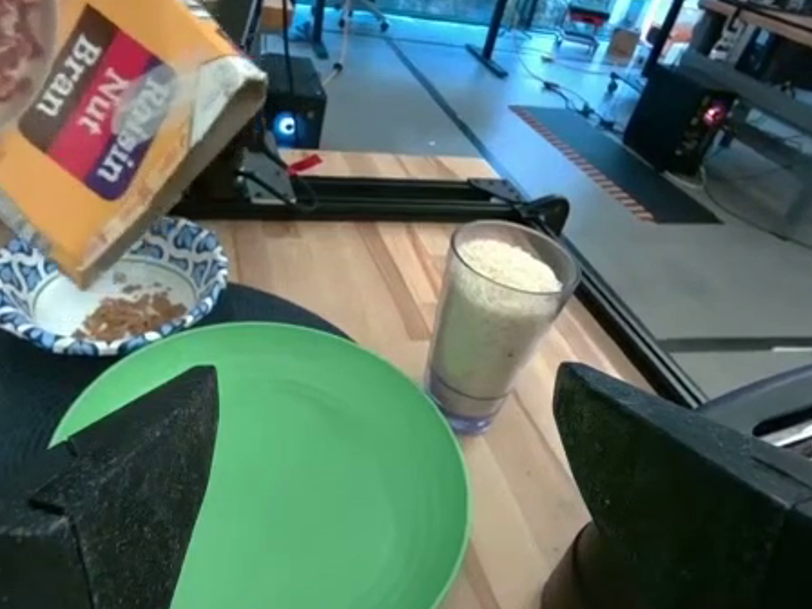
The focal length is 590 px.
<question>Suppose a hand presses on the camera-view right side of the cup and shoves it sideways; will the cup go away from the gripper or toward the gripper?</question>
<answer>toward the gripper</answer>
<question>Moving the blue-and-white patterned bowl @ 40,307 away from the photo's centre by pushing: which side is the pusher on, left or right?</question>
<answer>right</answer>
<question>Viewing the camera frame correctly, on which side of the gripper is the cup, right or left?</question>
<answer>right</answer>
